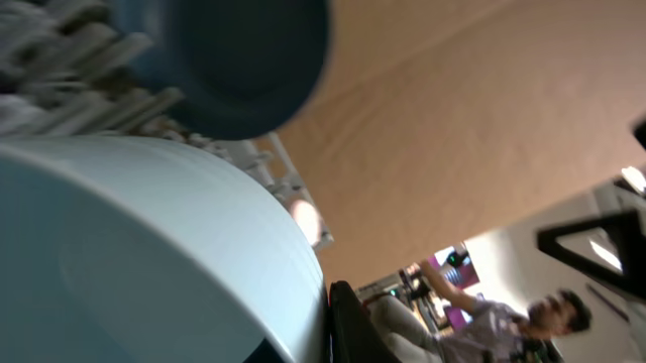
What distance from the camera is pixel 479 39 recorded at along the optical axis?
1.893 feet

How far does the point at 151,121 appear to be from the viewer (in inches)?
12.61

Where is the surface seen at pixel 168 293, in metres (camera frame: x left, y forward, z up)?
(0.046, 0.095, -0.033)

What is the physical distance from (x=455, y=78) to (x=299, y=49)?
414mm

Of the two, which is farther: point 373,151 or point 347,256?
point 347,256

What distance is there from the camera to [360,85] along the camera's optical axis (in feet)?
2.016

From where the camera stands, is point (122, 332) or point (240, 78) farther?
point (240, 78)

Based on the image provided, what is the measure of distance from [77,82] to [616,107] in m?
0.827

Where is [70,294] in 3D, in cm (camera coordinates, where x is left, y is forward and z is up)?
(7.5, 9.6, -3.3)

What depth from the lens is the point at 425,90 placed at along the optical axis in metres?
0.612

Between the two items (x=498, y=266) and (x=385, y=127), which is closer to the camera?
(x=385, y=127)

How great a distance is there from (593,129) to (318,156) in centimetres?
52.7

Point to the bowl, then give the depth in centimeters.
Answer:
[132,253], 9.1 centimeters

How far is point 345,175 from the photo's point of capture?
676 millimetres

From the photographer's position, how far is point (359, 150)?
2.160ft

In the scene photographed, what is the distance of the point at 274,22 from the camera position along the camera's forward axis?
0.982 feet

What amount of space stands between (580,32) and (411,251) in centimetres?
51.4

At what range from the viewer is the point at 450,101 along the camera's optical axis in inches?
24.24
